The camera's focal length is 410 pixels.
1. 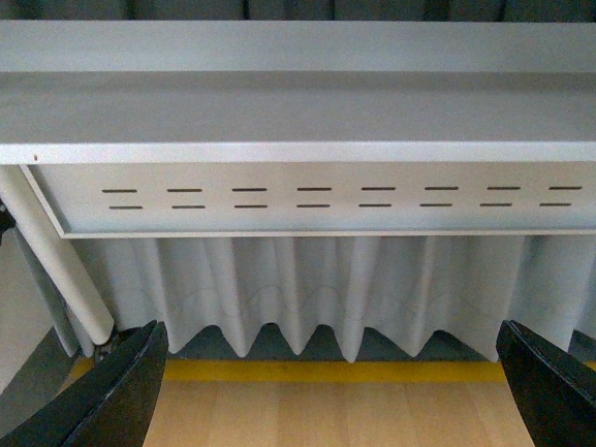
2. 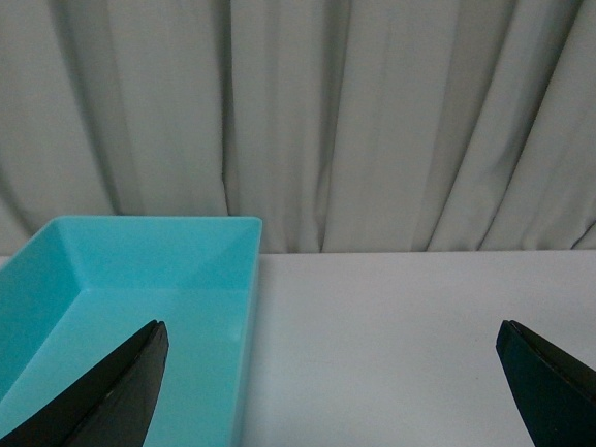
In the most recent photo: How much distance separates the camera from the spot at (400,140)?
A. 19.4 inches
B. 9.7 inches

A. 19.4 inches

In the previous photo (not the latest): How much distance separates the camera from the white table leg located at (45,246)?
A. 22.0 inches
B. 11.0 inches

A. 22.0 inches

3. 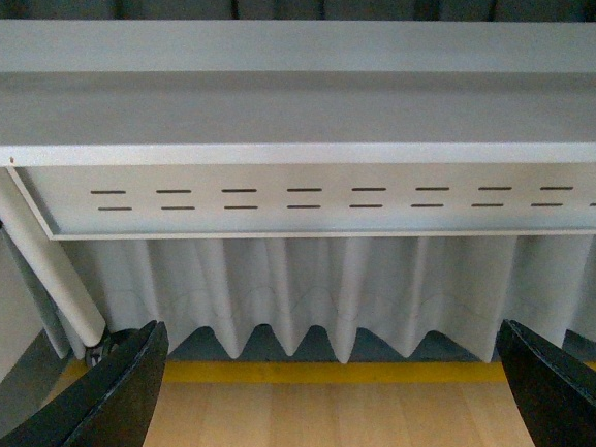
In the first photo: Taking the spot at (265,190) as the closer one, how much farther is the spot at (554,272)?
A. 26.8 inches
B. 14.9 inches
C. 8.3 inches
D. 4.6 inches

D. 4.6 inches

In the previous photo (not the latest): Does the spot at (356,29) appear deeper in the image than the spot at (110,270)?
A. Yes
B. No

B. No

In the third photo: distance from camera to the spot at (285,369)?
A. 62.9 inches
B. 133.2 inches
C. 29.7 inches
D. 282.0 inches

C. 29.7 inches

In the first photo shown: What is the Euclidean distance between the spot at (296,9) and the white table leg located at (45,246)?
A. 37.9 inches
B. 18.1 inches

B. 18.1 inches

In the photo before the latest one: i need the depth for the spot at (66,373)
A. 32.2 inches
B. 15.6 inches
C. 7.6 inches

B. 15.6 inches

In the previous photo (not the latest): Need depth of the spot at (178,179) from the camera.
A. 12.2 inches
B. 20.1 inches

B. 20.1 inches

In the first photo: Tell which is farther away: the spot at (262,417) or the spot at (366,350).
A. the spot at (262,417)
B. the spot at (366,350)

B. the spot at (366,350)

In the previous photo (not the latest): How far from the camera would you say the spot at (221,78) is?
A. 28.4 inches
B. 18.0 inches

B. 18.0 inches

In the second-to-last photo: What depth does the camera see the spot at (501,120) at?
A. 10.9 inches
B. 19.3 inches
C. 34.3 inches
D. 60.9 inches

B. 19.3 inches

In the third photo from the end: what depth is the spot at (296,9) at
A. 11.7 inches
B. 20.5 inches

B. 20.5 inches

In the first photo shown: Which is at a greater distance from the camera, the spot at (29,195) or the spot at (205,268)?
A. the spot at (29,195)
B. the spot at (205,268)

B. the spot at (205,268)

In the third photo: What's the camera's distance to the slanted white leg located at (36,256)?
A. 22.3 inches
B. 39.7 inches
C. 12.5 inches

A. 22.3 inches

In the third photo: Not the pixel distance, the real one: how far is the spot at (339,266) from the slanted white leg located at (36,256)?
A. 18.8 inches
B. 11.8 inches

A. 18.8 inches

